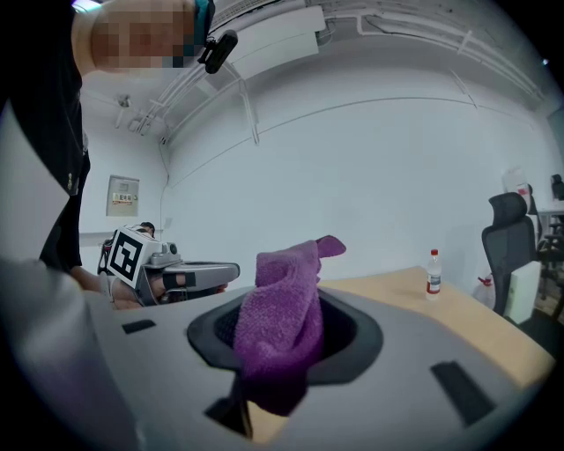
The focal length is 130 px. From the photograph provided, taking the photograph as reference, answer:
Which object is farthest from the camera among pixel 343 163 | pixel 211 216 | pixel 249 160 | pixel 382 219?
pixel 211 216

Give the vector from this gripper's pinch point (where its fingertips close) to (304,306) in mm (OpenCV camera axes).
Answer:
(19, -4, -38)

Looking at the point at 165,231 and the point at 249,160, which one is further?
the point at 165,231

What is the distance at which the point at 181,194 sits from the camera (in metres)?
1.678

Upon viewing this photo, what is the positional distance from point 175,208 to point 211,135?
4.027ft

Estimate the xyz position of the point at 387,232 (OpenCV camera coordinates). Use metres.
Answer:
(0.712, 0.069, 0.785)

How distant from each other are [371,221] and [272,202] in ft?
2.552

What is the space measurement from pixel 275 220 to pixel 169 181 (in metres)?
2.162

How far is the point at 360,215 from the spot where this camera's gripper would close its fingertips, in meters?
0.933

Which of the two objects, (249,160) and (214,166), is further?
(214,166)

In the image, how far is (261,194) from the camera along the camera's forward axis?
1158mm

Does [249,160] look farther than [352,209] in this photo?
Yes

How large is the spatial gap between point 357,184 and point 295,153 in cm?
55.7

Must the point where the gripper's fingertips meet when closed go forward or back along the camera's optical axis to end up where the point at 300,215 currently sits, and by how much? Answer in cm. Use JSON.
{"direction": "forward", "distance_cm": 91.4}

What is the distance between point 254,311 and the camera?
0.061m

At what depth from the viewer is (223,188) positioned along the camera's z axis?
133.9cm

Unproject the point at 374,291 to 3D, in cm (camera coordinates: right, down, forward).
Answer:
(50.8, 39.1, 62.0)

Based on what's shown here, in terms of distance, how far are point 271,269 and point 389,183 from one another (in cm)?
106.5

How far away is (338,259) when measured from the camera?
2.976 ft

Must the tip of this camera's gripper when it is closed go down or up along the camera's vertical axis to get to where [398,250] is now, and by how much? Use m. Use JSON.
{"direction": "down", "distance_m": 0.145}

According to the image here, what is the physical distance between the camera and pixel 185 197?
1.630m

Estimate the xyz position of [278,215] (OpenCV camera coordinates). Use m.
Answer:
(-0.053, -0.057, 1.093)

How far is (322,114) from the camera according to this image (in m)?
0.954

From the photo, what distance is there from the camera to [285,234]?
1.063 metres

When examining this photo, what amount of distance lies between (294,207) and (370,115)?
101.2cm

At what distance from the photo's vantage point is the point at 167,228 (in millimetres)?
1732

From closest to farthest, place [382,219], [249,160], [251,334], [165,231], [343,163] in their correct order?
[251,334] → [382,219] → [343,163] → [249,160] → [165,231]
